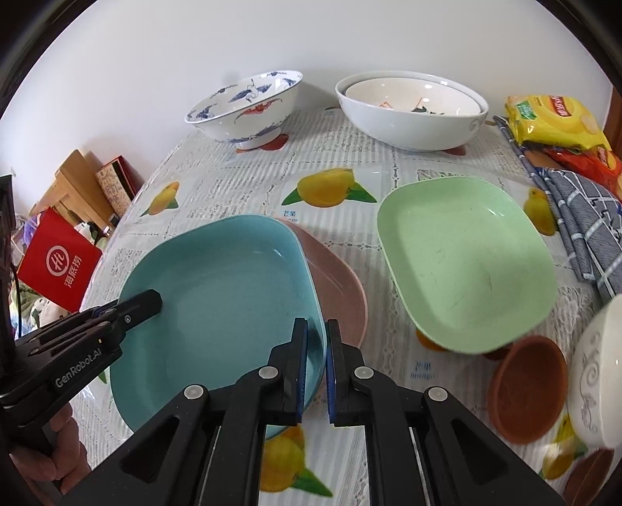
1. Depth reading at the surface at column 186, row 108? Roughly is fine. Reply in plain English.
38 cm, roughly.
2. dist the surface at column 477, row 357 to the surface at column 398, row 446? Roughly is fine. Reply in plain English.
Somewhere around 13 cm.
3. Figure out whether the surface at column 245, row 105 or the surface at column 326, row 404 is nearer the camera. Reply in plain English.
I'd say the surface at column 326, row 404.
4. Which of the surface at column 162, row 352 or the surface at column 398, row 446 is the shorter distance from the camera? Reply in plain English.
The surface at column 398, row 446, by the look of it.
5. How far back from the lens is the surface at column 477, row 357? Roughly is fine. Reply in plain English.
The surface at column 477, row 357 sits about 13 cm away.
6. What's the distance to the surface at column 120, row 297 from the camera position? Roughly is fine. Reply in plain English.
About 13 cm.
